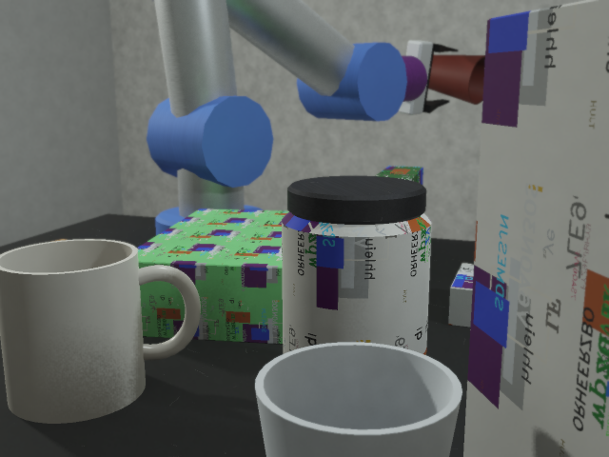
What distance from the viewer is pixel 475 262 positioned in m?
0.277

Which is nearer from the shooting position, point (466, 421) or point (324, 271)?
point (466, 421)

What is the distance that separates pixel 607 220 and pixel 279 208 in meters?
3.211

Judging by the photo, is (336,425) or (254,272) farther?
(254,272)

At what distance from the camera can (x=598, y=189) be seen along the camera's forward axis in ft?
0.645

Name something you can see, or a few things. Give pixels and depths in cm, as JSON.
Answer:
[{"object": "mug", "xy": [80, 327], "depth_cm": 36.5}]

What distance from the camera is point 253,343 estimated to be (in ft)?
1.596

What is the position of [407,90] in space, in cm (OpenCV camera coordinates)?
(14.8, -19.7, 94.6)

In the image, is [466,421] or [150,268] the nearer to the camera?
[466,421]

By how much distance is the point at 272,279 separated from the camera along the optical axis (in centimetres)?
47.3

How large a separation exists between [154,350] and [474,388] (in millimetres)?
212

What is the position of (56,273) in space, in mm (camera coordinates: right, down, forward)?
(-133, 24, 355)

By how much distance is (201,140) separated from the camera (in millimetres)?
697

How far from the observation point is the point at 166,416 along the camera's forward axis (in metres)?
0.380

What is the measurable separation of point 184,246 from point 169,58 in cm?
27.4

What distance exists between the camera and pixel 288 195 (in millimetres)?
361

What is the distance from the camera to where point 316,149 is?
127.01 inches

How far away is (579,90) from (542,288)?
0.223ft
